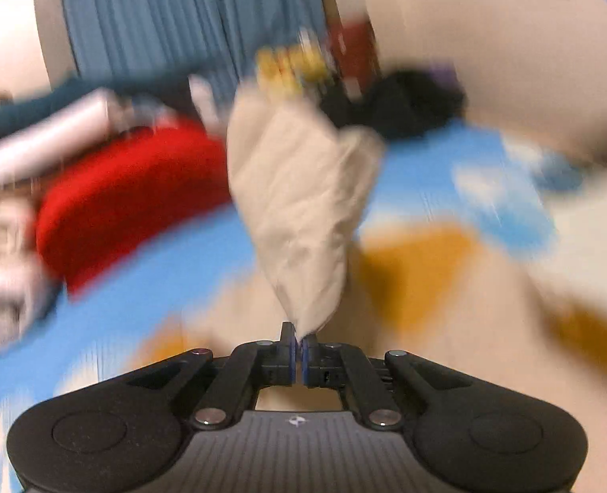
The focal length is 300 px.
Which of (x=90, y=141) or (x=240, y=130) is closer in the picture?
(x=240, y=130)

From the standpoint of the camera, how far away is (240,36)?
154.4 centimetres

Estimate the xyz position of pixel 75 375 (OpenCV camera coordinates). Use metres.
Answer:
(-0.398, 0.221, 0.363)

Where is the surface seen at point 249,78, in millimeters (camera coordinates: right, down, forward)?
(-340, -1089, 1666)

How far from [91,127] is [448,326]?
79.8cm

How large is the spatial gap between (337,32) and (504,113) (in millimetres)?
941

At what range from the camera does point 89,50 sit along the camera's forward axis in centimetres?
108.6

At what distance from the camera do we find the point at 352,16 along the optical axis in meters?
1.24

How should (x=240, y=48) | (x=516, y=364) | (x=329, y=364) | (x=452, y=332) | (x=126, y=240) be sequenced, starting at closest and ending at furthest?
(x=329, y=364), (x=516, y=364), (x=452, y=332), (x=126, y=240), (x=240, y=48)

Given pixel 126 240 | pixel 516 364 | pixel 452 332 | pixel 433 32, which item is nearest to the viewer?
pixel 516 364

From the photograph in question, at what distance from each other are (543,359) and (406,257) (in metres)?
0.26

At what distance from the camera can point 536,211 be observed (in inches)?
18.10

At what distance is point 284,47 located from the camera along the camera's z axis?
5.662 ft

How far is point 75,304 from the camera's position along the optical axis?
0.54 metres

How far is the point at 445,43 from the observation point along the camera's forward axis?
3.631 ft

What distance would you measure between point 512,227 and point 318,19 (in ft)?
6.59

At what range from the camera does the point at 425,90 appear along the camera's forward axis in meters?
0.83

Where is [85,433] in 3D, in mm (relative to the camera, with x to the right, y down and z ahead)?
(-47, 40, 41)

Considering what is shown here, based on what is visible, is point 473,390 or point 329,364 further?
point 329,364

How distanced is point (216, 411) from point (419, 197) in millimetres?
609

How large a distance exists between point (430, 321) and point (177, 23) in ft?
6.48

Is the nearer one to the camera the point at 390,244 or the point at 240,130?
the point at 240,130

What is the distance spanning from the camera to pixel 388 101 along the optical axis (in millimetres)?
873
